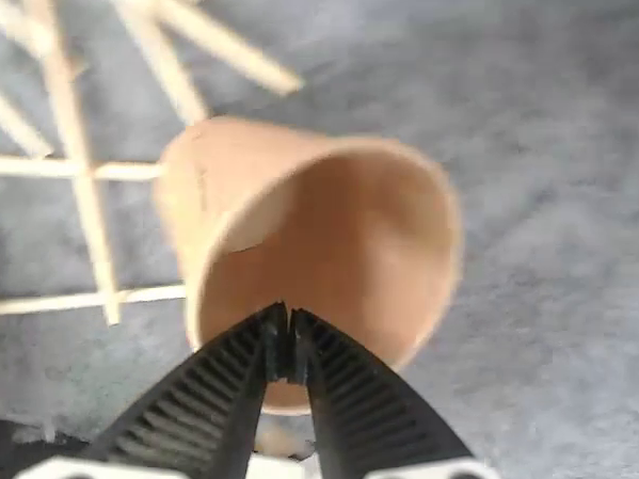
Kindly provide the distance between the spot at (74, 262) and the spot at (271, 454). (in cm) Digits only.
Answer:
14.7
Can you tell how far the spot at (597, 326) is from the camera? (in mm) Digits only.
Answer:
222
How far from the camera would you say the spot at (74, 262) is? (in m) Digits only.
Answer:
0.219
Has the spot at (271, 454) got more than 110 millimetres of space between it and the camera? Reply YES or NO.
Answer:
YES
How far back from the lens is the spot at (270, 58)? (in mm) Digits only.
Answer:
176
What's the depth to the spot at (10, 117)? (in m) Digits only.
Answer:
0.190
